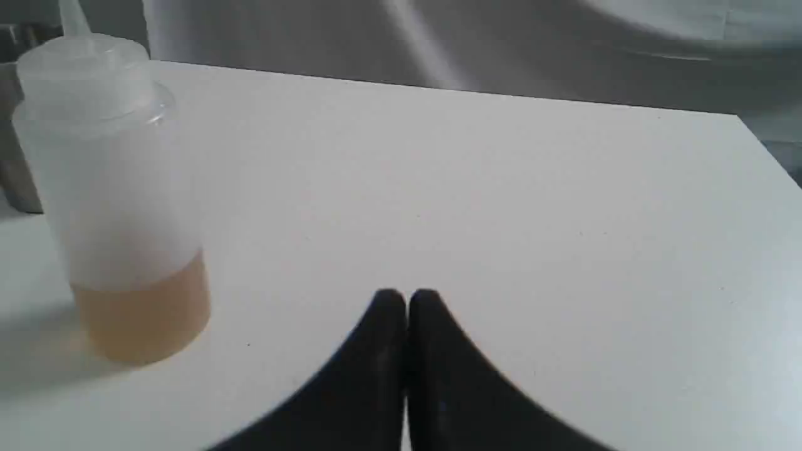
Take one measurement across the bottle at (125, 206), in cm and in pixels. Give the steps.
True size ~ 17.9 cm
Opposite edges: (65, 34), (177, 352)
Size in pixels = sqrt((177 - 65)**2 + (352 - 34)**2) = 337 px
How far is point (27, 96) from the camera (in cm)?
25.6
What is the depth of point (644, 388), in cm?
33.0
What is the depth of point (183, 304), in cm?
32.3
